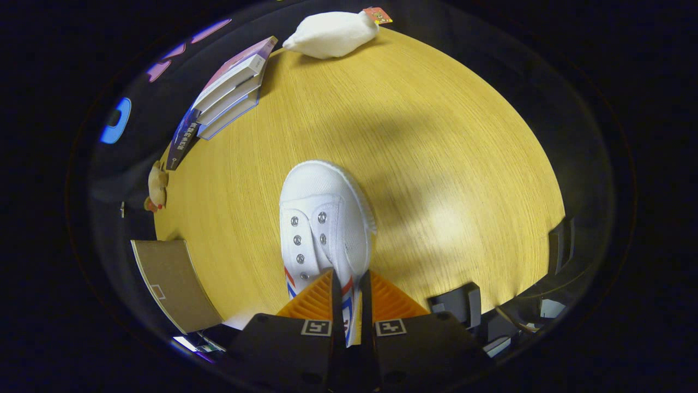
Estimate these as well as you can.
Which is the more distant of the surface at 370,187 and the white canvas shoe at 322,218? The surface at 370,187
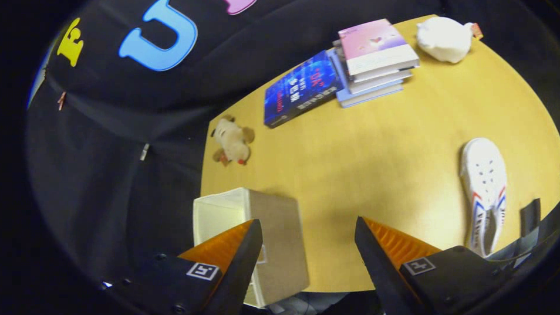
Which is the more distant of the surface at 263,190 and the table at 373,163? The surface at 263,190
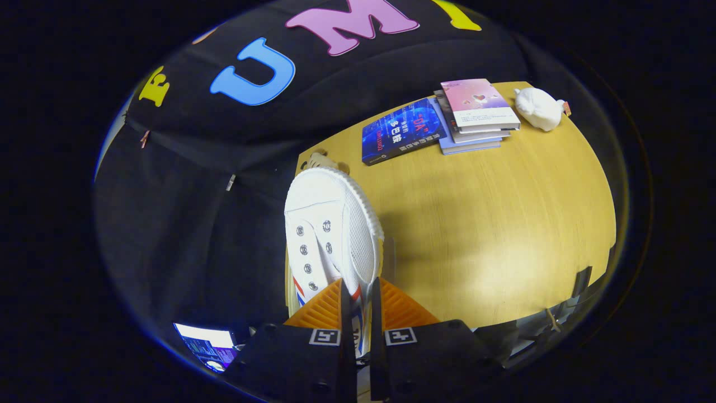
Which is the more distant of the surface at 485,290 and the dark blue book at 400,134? The dark blue book at 400,134
